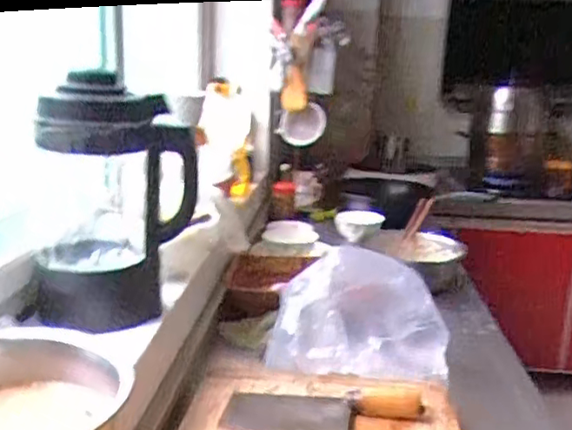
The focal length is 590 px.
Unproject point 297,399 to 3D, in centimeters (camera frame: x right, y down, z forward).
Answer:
(1.5, 23.6, 75.5)

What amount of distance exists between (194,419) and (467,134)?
1981mm

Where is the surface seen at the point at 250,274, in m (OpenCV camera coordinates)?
(-0.072, 0.122, 1.215)

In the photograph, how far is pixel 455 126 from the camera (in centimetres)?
237.4

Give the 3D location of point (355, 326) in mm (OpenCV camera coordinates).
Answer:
(95, 152, 804)

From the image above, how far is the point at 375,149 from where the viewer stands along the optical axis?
8.141 feet

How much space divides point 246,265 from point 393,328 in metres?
0.462

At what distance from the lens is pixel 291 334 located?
812 millimetres

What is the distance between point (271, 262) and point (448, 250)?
0.433 meters

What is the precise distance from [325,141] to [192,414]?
4.126 ft

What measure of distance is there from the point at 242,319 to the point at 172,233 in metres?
0.262

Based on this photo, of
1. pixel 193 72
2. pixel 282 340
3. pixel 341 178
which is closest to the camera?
pixel 282 340

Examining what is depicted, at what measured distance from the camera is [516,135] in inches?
93.84

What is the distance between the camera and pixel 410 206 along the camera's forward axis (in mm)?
2009

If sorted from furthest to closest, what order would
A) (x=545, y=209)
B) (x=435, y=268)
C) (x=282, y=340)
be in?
(x=545, y=209), (x=435, y=268), (x=282, y=340)

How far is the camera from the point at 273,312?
0.992m

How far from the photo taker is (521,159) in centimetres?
253.2

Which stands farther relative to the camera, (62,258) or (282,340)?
(282,340)

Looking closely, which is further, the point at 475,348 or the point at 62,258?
the point at 475,348

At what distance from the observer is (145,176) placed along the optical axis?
70.5 centimetres

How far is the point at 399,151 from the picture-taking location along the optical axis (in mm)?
2531

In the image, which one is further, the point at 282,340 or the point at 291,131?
the point at 291,131

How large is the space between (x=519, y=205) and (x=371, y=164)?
66.7cm
